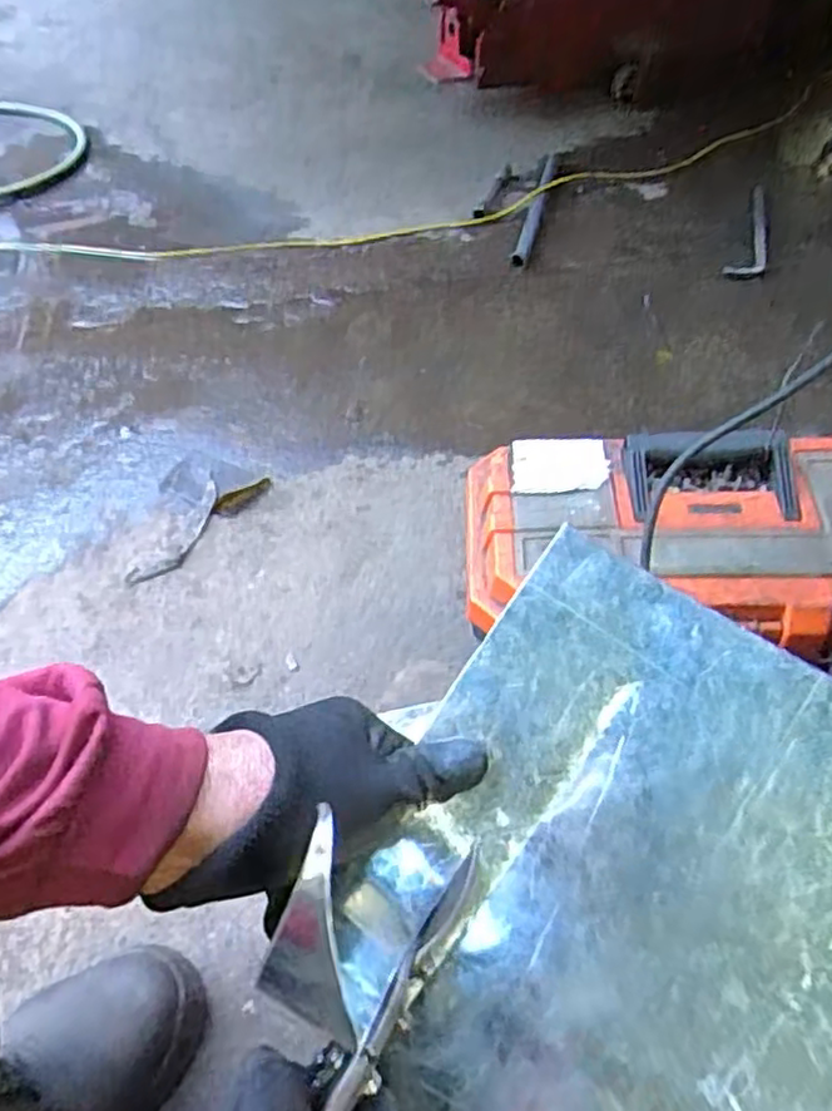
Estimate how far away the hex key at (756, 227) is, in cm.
125.6
